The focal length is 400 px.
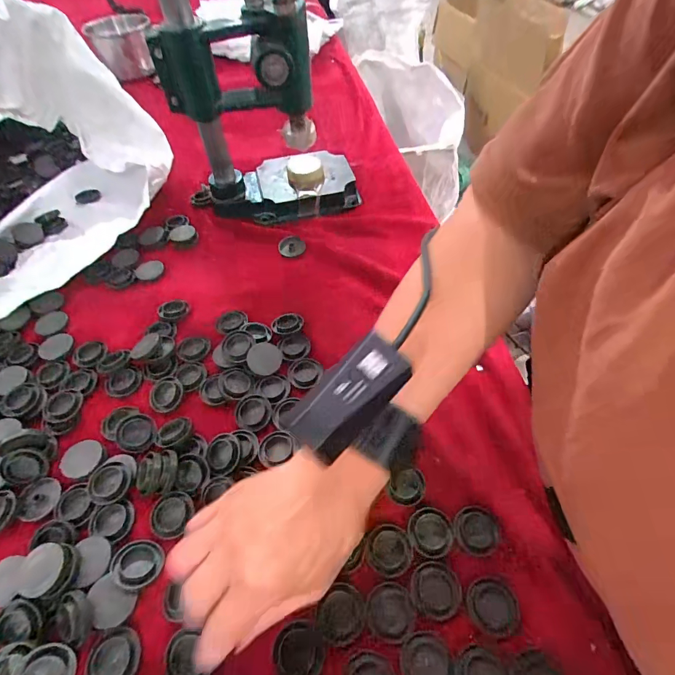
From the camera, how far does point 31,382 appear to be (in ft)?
1.260

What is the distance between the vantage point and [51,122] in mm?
560

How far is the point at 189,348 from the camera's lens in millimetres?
406

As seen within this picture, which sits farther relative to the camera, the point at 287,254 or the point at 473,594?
the point at 287,254

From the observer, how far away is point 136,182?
589 mm

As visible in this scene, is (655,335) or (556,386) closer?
(655,335)

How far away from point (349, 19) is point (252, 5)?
85.5 centimetres

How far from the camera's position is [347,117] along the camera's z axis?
69.9 centimetres

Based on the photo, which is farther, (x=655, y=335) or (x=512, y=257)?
(x=512, y=257)

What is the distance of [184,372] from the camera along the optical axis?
1.287 ft

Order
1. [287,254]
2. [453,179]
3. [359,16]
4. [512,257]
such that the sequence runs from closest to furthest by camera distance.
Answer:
[512,257], [287,254], [453,179], [359,16]

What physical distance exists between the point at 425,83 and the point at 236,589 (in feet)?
3.522

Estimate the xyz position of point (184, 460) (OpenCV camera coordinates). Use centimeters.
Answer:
(-12.4, 10.0, 32.5)

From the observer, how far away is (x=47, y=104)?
544 millimetres

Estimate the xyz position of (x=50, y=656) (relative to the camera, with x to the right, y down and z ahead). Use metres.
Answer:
(-0.181, 0.201, 0.253)

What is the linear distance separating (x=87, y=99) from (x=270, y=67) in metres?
0.298

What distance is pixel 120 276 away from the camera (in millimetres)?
479

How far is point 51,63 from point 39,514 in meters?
0.545

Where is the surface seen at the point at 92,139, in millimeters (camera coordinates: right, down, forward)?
(-348, -281, 571)

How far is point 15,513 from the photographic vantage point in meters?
0.316

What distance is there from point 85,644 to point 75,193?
0.565 metres

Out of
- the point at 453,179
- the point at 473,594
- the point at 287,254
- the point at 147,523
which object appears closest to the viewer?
the point at 473,594

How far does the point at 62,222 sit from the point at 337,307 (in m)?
0.405
